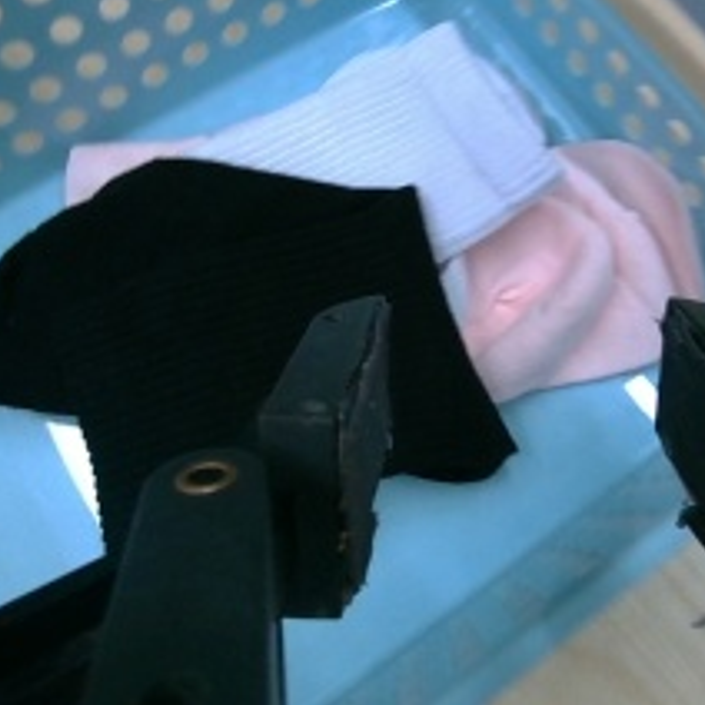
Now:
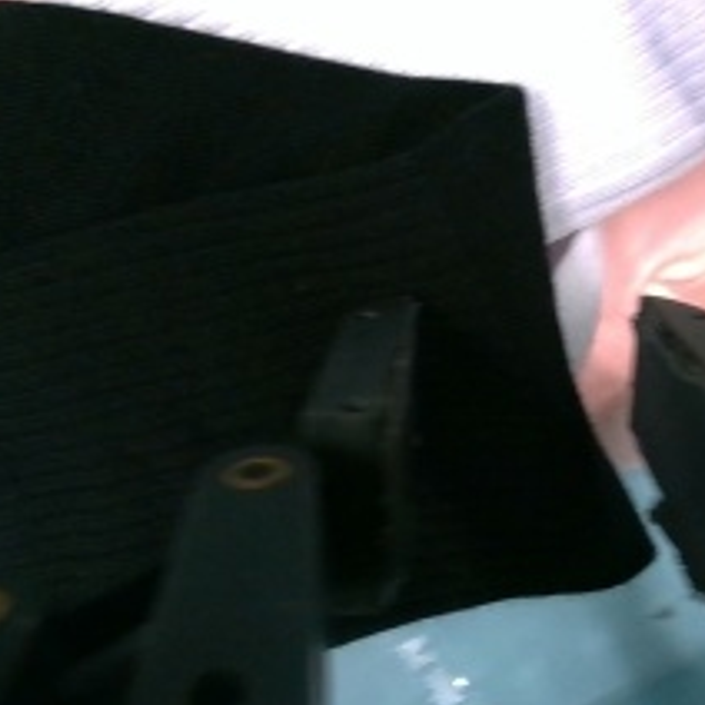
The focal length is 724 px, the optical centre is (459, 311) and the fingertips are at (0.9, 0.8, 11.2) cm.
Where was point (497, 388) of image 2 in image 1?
[413, 332]
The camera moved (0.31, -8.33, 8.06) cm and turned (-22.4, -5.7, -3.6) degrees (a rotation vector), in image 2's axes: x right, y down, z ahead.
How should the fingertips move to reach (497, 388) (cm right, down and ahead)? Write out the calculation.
Match in image 1: (413, 332)
Lens distortion: small
With the camera's turn undone = (413, 332) rotated by (22.4, 5.7, 3.6) degrees = (493, 36)
Shift in y = 36 − 388 = -352 px
Pixels from centre = 36 − 311 = -275 px
Depth = (focal length × move down − pixels from centre × move ahead) / shift = (724 × (-8.33) − (-275) × 8.06) / (-352) = (-6030.92 − (-2216.5)) / (-352) = -3814.42 / (-352) = 10.8 cm
Right of the camera = (x − centre x) × depth / focal length = (497 − 459) × 10.8 / 724 = 0.6 cm
Down from the camera = (y − centre y) × depth / focal length = (388 − 311) × 10.8 / 724 = 1.1 cm
From the fingertips = (right, down, depth) − fingertips = (0.6, 1.1, 10.8) − (0.9, 0.8, 11.2) = (-0.3, 0.3, -0.4) cm
Between the fingers? yes
